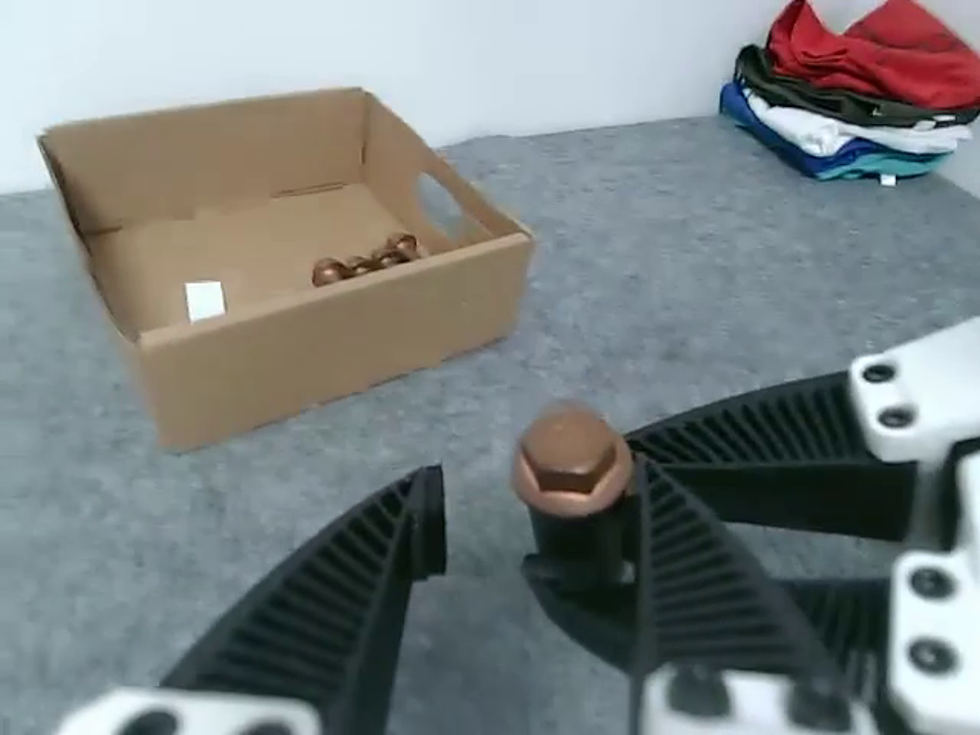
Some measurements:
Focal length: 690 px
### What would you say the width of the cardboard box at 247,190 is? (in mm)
203 millimetres

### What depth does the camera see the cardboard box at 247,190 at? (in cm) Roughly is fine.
45 centimetres

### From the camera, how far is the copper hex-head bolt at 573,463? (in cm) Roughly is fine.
12 centimetres

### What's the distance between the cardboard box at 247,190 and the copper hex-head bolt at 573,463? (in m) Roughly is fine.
0.40 metres

